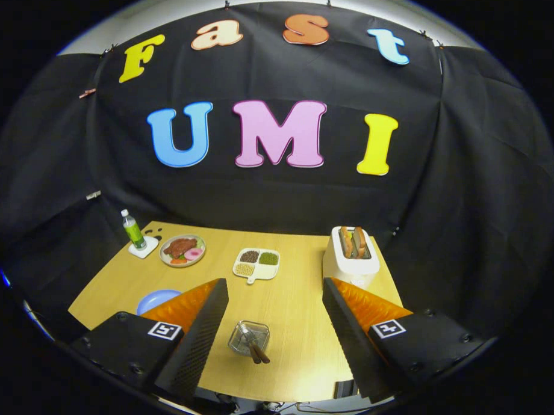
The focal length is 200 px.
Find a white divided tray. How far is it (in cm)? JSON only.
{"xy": [263, 272], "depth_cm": 63.9}
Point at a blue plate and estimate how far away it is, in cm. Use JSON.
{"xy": [159, 296], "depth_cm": 48.8}
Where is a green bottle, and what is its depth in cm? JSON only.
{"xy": [129, 223], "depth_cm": 66.4}
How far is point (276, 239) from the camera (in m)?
0.874
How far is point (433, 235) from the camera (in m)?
0.696
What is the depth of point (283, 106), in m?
0.656
